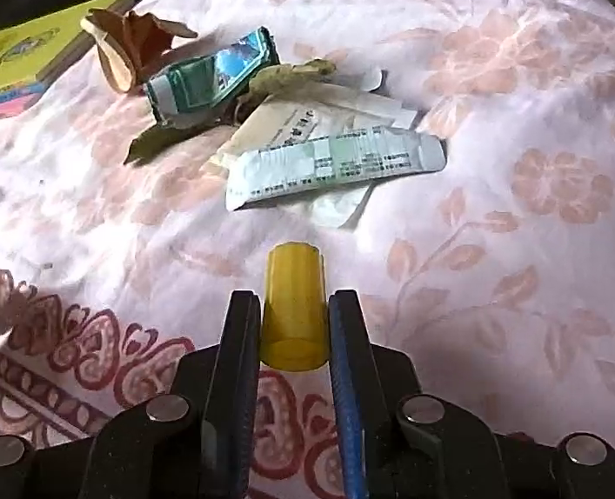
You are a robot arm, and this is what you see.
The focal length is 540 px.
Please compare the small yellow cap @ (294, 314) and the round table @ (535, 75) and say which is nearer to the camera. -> small yellow cap
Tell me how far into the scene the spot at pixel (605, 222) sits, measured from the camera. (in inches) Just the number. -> 6.0
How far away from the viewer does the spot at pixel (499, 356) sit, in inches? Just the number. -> 5.2
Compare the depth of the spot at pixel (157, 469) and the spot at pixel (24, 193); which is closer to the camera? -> spot at pixel (157, 469)
